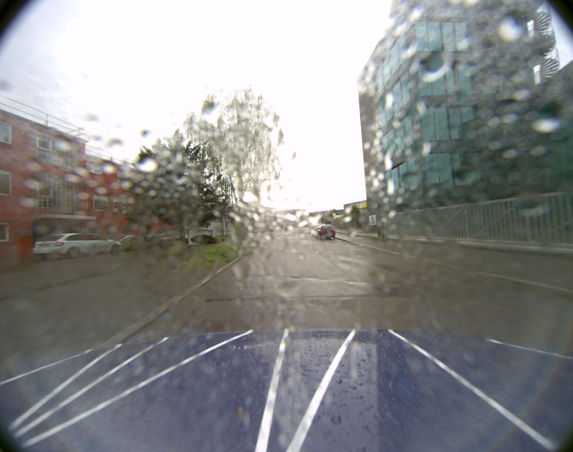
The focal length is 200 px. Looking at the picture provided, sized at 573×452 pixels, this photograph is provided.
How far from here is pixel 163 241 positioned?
688 inches

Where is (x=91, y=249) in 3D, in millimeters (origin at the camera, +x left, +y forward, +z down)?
(12161, 12493, 1305)

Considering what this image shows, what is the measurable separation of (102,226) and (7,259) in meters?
8.03

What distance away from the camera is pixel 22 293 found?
16.9 ft

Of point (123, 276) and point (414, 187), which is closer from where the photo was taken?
point (123, 276)

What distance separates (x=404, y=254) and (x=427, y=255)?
3.10ft

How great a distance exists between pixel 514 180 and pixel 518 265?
19.3 meters

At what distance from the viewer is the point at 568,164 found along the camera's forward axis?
1555cm

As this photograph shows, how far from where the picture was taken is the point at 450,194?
17.3 metres

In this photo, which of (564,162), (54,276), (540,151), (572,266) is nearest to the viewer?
(572,266)

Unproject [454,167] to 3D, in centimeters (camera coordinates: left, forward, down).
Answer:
(-1463, 1766, -531)

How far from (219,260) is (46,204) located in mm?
16066

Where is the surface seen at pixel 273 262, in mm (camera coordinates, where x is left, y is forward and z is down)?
(662, 9341, 1573)

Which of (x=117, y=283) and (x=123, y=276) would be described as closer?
(x=117, y=283)

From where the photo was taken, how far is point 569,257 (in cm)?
619

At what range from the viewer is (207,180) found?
1483 centimetres

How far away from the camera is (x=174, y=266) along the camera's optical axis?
838 centimetres

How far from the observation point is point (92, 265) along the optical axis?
918 centimetres

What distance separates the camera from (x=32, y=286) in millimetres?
5652

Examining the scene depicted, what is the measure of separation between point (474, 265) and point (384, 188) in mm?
18015

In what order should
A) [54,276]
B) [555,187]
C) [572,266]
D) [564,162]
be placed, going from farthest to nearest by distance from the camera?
[564,162] > [555,187] > [54,276] > [572,266]

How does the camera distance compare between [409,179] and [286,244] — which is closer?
[286,244]

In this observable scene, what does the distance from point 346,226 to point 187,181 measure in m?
19.2
